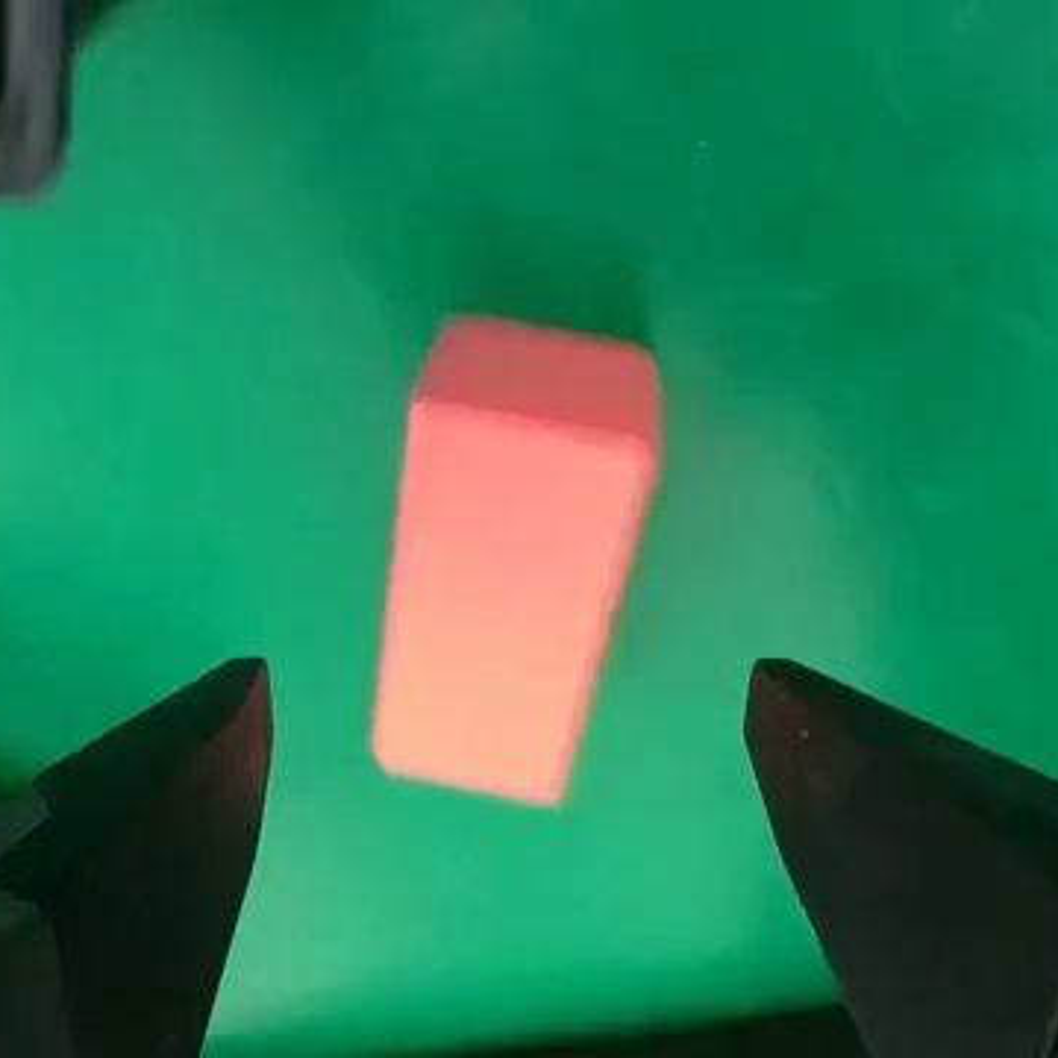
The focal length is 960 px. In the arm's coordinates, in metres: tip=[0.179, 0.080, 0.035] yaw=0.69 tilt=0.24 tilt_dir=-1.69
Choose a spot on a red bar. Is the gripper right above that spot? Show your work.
Red bar: pixel (515, 559)
Going straight down, the gripper lands at: (544, 603)
Error right in the image: about -0.003 m
Error up in the image: about 0.007 m
Image right, in the arm's axes = (cos(yaw), sin(yaw)) = (cos(0.69), sin(0.69)) = (0.771, 0.637)
Image up, in the arm's axes = (-sin(yaw), cos(yaw)) = (-0.637, 0.771)
Move = error right * image right + error up * image up = -0.003 * (0.771, 0.637) + 0.007 * (-0.637, 0.771) = (-0.007, 0.003) m
New position = tip + move = (0.179, 0.080) + (-0.007, 0.003) = (0.172, 0.083) m
Length of the move = sqrt((-0.007)^2 + 0.003^2) = 0.008 m
Lined up (within 0.02 m)? 0.008 < 0.02, so yes
